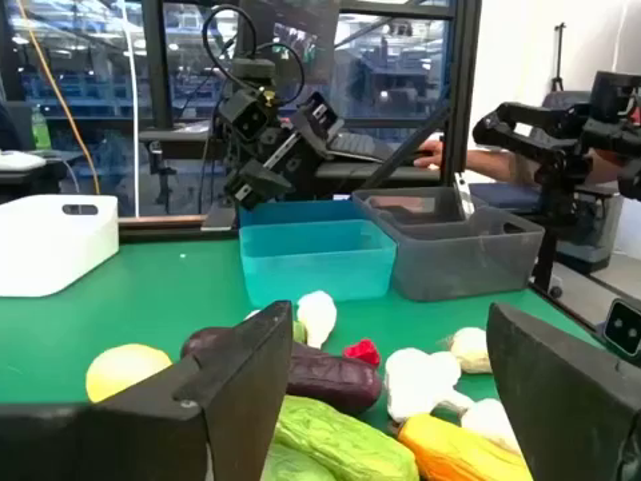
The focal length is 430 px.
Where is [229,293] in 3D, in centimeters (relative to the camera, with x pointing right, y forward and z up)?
(-12.2, 59.2, -7.1)

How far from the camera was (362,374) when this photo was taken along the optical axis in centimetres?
35.3

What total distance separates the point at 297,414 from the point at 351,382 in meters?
0.053

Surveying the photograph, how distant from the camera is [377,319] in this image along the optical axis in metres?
0.522

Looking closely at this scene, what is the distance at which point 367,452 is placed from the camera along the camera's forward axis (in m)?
0.276

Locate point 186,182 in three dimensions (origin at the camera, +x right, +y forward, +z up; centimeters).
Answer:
(-38.9, 129.7, 16.9)

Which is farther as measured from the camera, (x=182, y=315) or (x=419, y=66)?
(x=419, y=66)

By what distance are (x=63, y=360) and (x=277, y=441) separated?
0.265m

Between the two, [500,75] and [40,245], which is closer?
[40,245]

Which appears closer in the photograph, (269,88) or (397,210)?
(269,88)

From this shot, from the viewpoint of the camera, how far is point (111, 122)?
3.413m

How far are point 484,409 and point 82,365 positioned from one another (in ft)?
1.235

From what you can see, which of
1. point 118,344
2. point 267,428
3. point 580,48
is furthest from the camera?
point 580,48

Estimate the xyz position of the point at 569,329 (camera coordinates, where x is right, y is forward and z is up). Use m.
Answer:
(0.295, 0.488, -0.105)

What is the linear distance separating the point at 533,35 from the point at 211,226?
3.523 meters

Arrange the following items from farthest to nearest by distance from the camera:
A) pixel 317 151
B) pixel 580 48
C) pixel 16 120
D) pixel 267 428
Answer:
1. pixel 580 48
2. pixel 16 120
3. pixel 317 151
4. pixel 267 428

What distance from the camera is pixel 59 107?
10.739 ft

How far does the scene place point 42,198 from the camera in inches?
29.35

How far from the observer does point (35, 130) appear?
8.864ft

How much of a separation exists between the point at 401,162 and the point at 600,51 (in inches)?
142.42

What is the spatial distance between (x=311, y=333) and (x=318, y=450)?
0.549 ft

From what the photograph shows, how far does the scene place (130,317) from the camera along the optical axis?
0.532m

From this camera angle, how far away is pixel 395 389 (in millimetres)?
342
